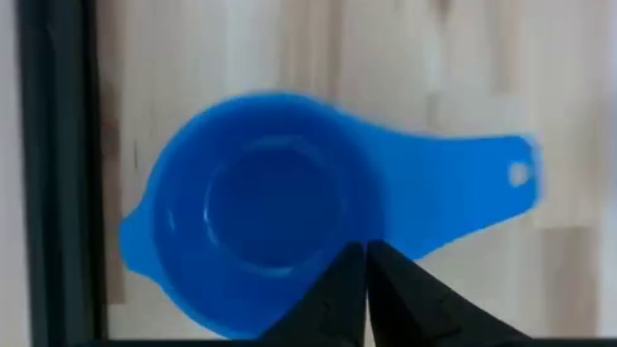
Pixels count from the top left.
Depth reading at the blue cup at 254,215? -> Its depth is about 165 mm.
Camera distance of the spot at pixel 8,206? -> Looks like 158 mm.
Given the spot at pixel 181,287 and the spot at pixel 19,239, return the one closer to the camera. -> I'd say the spot at pixel 181,287.
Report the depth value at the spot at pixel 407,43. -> Looks like 179 mm.
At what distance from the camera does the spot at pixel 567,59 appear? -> 183 mm.
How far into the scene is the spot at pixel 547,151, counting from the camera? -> Its depth is about 183 mm.
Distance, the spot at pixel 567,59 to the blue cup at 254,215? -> The distance is about 159 mm.
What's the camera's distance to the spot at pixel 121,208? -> It's roughly 171 mm from the lens.
